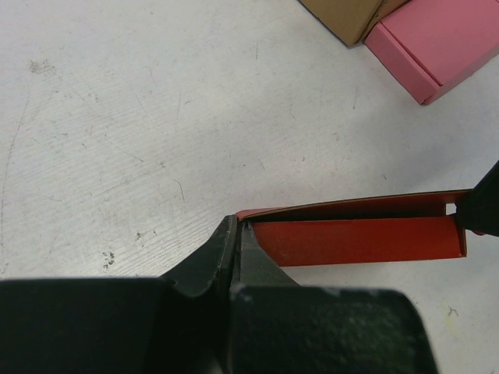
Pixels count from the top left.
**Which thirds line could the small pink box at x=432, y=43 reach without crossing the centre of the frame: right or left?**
right

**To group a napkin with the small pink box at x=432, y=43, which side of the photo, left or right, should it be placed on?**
right

